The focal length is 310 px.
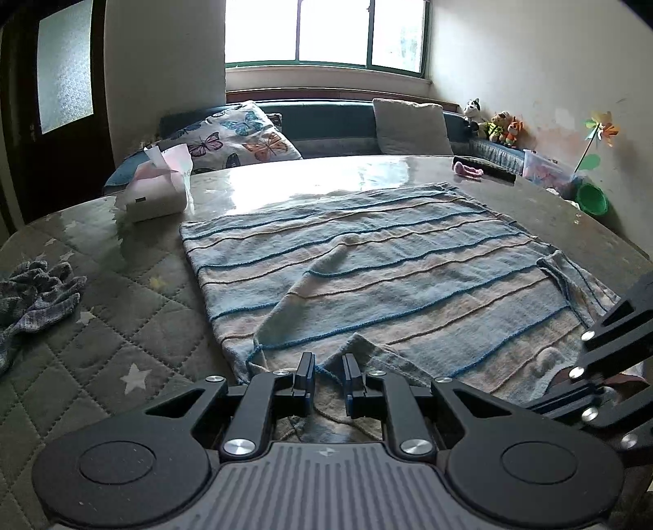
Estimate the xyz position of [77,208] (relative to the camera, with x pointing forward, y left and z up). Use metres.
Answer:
(0.414, 0.477, 0.149)

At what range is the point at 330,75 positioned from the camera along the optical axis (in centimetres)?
222.0

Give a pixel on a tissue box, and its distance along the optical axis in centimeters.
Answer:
(157, 191), 33.8 centimeters

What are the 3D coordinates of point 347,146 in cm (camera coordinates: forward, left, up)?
(187.9, -11.7, 93.1)

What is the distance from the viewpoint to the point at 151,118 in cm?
142.4

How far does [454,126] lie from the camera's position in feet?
6.792

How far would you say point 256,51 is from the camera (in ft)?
6.495

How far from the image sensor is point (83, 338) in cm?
19.0

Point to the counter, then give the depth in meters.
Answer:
(102, 326), 0.202 meters

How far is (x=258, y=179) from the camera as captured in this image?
0.479 meters

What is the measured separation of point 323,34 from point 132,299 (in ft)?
9.698

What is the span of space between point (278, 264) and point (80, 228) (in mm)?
348

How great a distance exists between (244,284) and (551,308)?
0.939 feet

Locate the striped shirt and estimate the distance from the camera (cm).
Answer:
(367, 261), 29.3 cm

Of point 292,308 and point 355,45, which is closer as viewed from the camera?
point 292,308

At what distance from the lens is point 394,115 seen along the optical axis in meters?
1.824

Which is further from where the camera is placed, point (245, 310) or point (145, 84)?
point (145, 84)

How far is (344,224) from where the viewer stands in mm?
354

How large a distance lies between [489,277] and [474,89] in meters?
2.797

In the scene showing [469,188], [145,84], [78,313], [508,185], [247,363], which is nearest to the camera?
[247,363]
